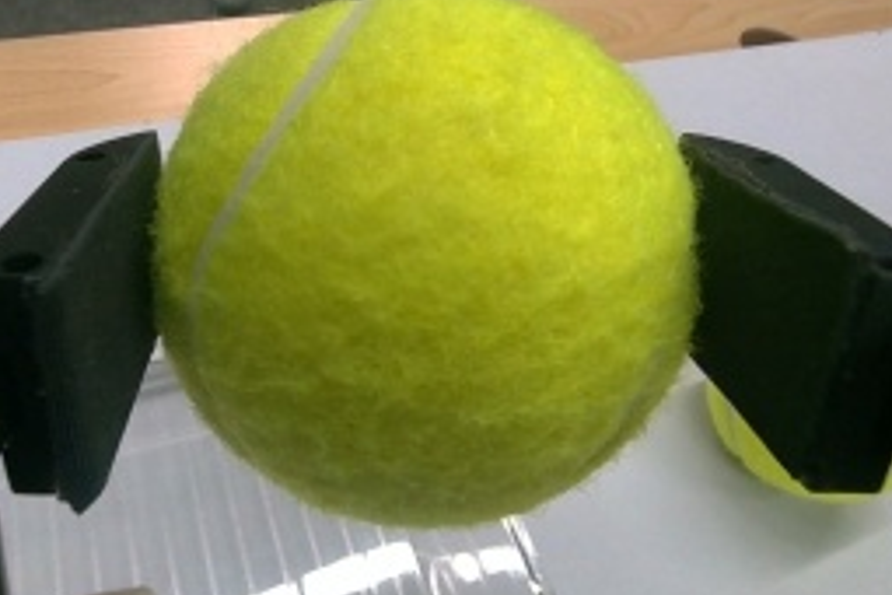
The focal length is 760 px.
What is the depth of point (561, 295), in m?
0.080
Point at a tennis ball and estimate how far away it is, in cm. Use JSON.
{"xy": [425, 267], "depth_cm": 7.8}
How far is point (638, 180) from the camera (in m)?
0.087
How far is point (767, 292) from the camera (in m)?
0.089
